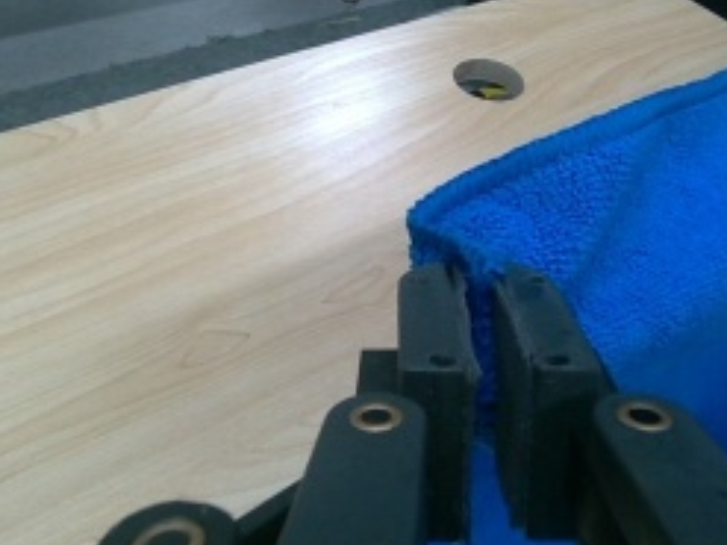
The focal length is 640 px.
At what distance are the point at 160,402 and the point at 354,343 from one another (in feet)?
0.277

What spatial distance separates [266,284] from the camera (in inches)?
12.05

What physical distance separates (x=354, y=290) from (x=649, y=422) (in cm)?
24.0

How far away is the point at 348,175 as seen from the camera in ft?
1.177

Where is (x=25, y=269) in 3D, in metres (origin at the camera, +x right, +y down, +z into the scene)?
(-0.154, -0.001, 0.301)

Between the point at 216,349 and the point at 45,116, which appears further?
the point at 45,116

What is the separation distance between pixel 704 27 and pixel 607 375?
0.541 metres

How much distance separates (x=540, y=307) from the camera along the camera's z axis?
9.1 centimetres

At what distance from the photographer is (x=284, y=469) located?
0.249 meters

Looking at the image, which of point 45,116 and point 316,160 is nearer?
point 316,160

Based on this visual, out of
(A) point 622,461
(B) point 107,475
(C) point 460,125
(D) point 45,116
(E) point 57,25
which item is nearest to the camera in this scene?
(A) point 622,461

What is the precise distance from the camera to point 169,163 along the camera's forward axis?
354 millimetres

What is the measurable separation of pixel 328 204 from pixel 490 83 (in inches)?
6.44

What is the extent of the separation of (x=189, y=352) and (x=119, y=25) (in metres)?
1.408

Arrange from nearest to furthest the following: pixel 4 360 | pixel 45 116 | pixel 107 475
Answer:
pixel 107 475 < pixel 4 360 < pixel 45 116

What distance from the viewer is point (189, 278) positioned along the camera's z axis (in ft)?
1.000

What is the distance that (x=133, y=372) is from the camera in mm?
271

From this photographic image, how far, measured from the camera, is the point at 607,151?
15.8 centimetres

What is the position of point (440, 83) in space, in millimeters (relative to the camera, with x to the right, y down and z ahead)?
(51, -125, 423)

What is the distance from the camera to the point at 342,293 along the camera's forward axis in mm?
306

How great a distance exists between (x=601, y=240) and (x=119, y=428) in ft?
0.650

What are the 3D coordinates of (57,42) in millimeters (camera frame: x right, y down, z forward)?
(-651, -490, 1408)

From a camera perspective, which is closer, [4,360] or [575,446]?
[575,446]
